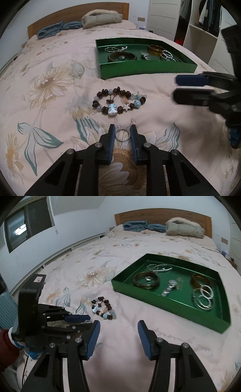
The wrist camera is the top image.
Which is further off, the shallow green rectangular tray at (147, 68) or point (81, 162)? the shallow green rectangular tray at (147, 68)
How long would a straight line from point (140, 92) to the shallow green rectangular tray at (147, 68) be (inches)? 2.6 in
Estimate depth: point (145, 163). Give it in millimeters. 65 mm
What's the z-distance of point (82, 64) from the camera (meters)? 0.199 m
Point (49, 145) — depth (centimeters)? 8.2 cm
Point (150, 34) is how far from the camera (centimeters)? 64.7 cm
